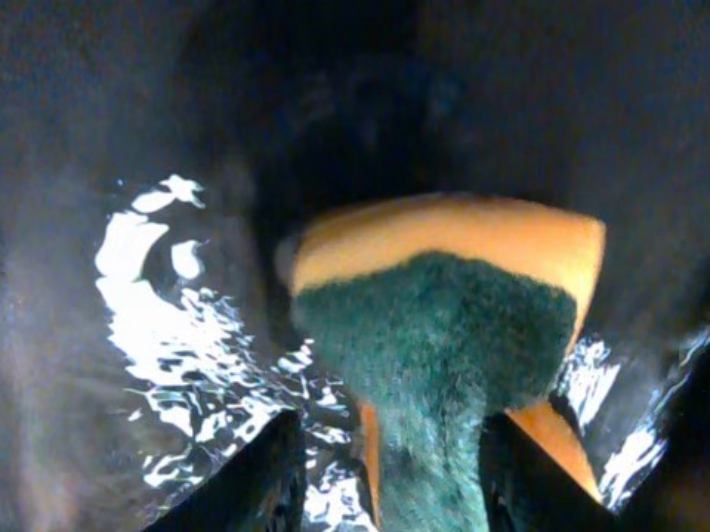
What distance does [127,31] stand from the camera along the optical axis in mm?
90

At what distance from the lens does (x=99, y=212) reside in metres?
0.102

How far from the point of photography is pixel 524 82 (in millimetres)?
95

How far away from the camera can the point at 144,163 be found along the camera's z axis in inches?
3.89

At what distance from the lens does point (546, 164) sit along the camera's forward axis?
4.00 inches

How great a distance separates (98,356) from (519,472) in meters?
0.097

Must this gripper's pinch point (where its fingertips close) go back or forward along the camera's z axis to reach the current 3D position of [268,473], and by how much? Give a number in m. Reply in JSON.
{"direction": "back", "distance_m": 0.023}

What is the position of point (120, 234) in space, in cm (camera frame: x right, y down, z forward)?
(-4.9, -0.7, 10.4)

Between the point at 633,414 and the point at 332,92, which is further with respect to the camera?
the point at 633,414

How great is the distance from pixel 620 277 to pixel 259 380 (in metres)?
0.092

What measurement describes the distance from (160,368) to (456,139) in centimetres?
8.6

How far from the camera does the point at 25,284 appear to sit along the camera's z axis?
10.9 centimetres

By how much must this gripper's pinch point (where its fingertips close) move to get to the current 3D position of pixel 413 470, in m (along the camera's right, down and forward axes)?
(0.006, 0.010, 0.008)

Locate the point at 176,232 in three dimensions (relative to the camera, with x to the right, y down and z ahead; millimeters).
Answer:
(-37, -7, 104)

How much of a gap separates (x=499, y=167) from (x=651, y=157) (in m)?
0.035

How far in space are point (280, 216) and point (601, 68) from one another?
73 millimetres

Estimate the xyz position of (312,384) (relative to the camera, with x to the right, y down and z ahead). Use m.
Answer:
(-0.010, 0.030, 0.120)

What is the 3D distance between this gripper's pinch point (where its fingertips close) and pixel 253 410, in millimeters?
43

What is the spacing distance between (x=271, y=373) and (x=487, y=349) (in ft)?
0.179

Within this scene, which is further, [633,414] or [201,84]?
[633,414]

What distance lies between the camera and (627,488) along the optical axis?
0.136 m

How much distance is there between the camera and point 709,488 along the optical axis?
0.364ft

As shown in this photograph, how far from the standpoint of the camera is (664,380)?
125 millimetres

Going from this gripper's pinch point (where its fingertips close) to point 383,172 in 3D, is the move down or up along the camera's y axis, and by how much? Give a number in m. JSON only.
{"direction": "up", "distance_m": 0.053}
